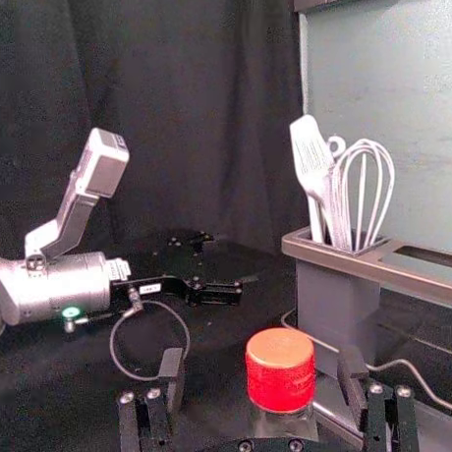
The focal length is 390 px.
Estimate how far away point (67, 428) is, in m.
0.360
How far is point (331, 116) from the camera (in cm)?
89.9
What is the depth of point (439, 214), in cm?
77.7
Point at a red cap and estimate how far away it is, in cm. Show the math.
Position in the image: (281, 370)
Edge pixels: (280, 327), (280, 414)
Span in the image = 414 - 327 = 87 px
Real span: about 3.6 cm
Distance from the camera = focal length * real span / span in the image = 390 * 3.6 / 87 = 16.1 cm
